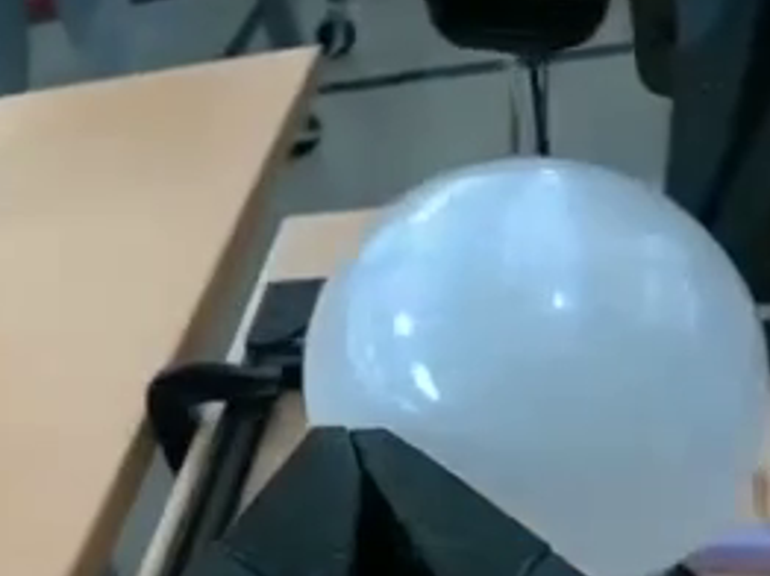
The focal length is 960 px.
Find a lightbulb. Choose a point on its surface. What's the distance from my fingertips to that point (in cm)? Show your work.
Where the fingertips would meet: at (355, 469), depth ≈ 11.0 cm
Lightbulb: at (536, 324), depth ≈ 11.9 cm
Ahead = object depth − fingertip depth = 11.9 − 11.0 = 0.9 cm
Right of the fingertips ≈ 2.3 cm
Down from the fingertips ≈ -1.6 cm
Distance = √(ahead² + right² + down²) = √(0.9² + 2.3² + (-1.6)²) = 2.9 cm
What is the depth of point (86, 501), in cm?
51.4
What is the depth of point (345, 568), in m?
0.071
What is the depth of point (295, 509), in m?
0.081
